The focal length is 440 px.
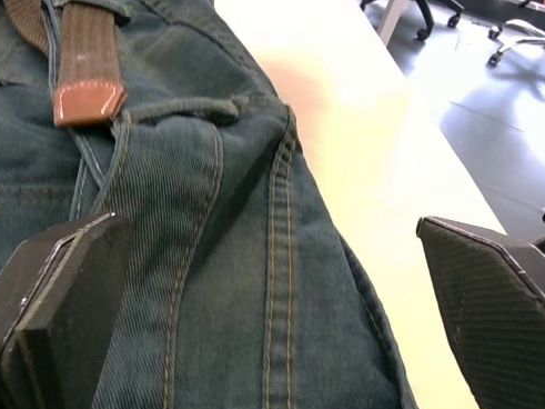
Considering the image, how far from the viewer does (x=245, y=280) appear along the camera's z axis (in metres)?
0.171

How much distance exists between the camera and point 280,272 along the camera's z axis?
6.97 inches

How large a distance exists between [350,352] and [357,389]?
0.014 m

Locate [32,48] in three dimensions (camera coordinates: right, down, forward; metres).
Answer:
(-0.136, -0.089, 0.240)

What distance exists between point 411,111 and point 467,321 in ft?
0.926

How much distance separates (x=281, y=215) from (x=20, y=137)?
0.380ft

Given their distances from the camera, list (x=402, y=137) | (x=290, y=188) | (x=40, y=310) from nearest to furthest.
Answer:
(x=40, y=310), (x=290, y=188), (x=402, y=137)

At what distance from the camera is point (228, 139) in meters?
0.189

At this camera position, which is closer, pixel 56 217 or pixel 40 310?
pixel 40 310

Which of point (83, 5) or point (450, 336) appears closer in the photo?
point (450, 336)

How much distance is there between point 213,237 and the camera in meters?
0.171

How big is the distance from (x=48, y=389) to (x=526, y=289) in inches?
2.85

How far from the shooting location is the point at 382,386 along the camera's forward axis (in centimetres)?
14.9

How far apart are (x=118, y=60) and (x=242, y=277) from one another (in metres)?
0.141

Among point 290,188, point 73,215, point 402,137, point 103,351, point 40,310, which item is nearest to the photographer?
point 40,310

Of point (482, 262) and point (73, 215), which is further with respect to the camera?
point (73, 215)

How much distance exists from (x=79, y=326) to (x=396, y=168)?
24.9 cm

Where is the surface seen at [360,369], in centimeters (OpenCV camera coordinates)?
(3.1, 5.8, 15.4)

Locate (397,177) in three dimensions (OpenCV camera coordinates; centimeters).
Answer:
(7.8, -1.7, 27.9)

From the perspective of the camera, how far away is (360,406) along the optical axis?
0.144 m

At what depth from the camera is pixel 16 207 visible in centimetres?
16.0

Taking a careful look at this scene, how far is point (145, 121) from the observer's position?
180mm

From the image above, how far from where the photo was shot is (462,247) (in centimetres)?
8.4
